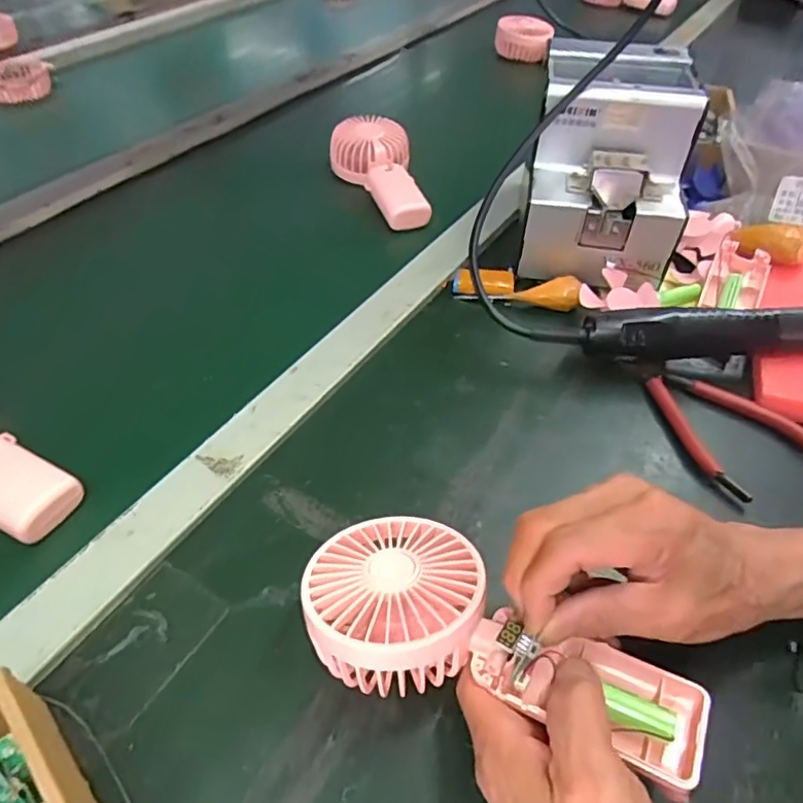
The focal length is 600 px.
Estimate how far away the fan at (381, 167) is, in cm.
64.2
